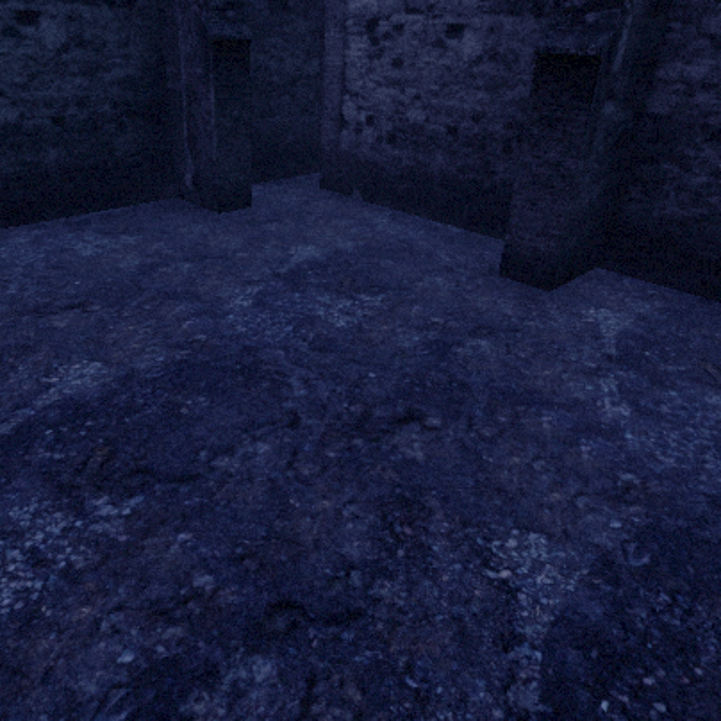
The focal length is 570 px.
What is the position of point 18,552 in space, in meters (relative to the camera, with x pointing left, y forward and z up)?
(1.72, 2.79, -0.96)

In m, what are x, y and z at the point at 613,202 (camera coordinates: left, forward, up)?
(-2.76, 6.45, 1.76)

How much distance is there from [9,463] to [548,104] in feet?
17.5

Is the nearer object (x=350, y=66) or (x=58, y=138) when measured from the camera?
(x=58, y=138)

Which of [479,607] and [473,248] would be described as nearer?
[479,607]

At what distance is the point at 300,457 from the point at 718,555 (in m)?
2.29

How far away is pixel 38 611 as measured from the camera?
2.54m

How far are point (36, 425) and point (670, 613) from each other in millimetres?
3728

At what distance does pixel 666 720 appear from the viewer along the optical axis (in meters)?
2.42

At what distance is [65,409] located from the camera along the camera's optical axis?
3808 millimetres

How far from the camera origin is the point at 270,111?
9.21m

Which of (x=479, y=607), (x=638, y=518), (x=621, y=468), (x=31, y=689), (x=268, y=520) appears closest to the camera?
(x=31, y=689)

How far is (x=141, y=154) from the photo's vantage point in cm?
788

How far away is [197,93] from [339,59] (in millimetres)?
2290

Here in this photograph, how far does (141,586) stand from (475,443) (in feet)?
7.13

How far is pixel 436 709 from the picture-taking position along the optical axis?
2355 millimetres

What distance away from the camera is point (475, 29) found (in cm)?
678

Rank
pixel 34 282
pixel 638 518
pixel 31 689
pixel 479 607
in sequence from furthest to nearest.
1. pixel 34 282
2. pixel 638 518
3. pixel 479 607
4. pixel 31 689

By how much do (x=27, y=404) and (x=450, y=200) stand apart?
592cm

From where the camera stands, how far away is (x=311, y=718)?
2276mm

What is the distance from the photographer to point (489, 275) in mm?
6426

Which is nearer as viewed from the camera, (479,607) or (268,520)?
(479,607)

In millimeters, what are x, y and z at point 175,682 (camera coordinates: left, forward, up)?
(756, 2336, -1298)
